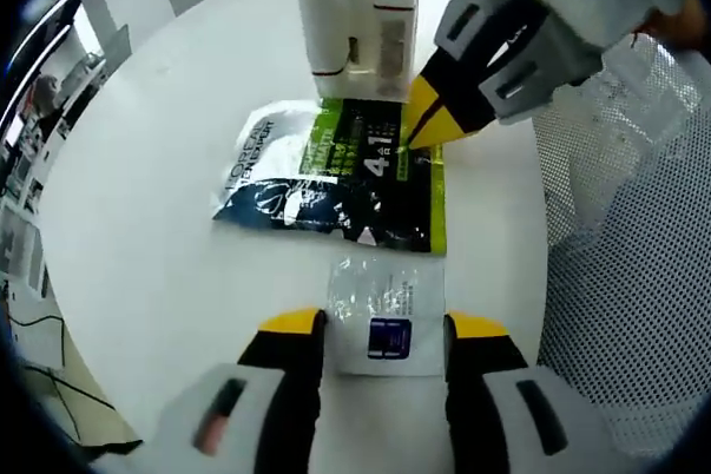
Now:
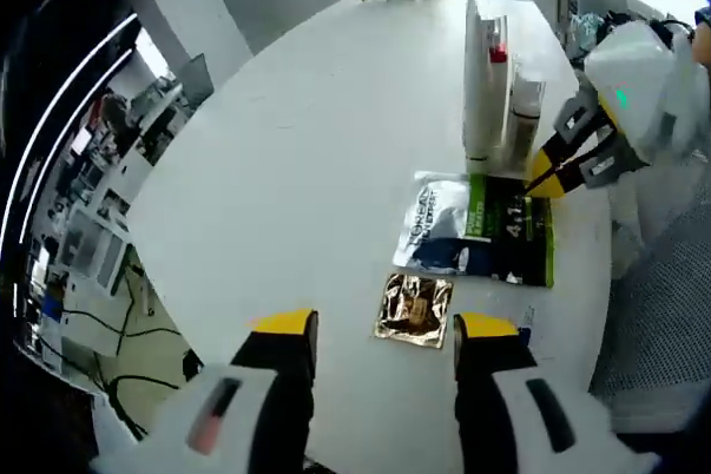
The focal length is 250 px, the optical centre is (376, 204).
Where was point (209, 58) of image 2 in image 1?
[132, 28]
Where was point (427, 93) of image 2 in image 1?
hidden
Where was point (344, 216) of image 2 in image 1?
[175, 163]
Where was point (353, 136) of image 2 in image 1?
[212, 77]
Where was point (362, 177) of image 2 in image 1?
[204, 117]
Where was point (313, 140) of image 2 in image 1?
[176, 89]
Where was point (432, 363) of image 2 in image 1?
hidden
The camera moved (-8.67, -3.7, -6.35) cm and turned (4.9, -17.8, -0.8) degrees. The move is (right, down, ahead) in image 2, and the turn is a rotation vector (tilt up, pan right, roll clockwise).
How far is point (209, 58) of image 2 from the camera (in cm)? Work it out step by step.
Match in image 1: (132, 28)
Lens distortion: too large to triangulate
Depth ≈ 190.9 cm
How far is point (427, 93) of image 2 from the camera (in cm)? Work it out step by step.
Match in image 1: hidden, so can't triangulate
Depth ≈ 37.6 cm
